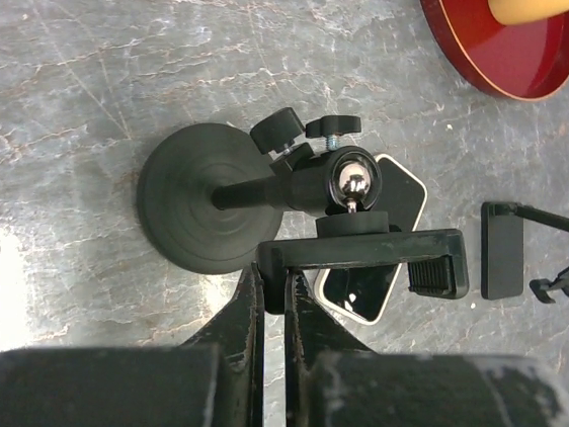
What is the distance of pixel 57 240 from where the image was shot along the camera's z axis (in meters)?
0.254

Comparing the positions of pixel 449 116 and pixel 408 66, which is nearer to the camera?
pixel 408 66

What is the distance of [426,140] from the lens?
41.5 centimetres

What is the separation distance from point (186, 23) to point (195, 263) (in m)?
0.178

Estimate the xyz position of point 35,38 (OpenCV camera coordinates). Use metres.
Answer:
(-0.157, -0.110, 0.250)

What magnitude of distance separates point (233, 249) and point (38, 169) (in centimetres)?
13.8

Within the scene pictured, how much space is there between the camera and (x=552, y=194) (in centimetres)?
53.0

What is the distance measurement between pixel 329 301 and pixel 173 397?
0.318m

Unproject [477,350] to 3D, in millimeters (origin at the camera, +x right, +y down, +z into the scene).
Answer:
(223, 159, 453)

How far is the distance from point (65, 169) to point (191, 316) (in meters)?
0.134

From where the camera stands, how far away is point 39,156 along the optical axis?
0.250 m

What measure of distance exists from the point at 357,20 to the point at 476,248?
0.917 feet

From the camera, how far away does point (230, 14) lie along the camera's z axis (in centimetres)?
31.2

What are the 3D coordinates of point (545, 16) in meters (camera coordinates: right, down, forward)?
(0.287, -0.217, 0.438)

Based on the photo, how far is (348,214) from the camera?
139mm

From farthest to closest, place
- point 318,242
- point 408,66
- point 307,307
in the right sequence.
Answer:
1. point 408,66
2. point 318,242
3. point 307,307

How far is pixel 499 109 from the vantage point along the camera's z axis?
47.6cm

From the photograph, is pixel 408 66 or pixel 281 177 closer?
pixel 281 177

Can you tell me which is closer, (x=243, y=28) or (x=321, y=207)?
(x=321, y=207)

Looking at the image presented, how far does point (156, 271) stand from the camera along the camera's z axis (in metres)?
0.283

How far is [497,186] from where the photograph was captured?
18.62 inches

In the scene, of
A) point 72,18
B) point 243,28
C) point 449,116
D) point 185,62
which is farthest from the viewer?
point 449,116

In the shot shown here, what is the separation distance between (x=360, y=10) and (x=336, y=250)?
12.70 inches
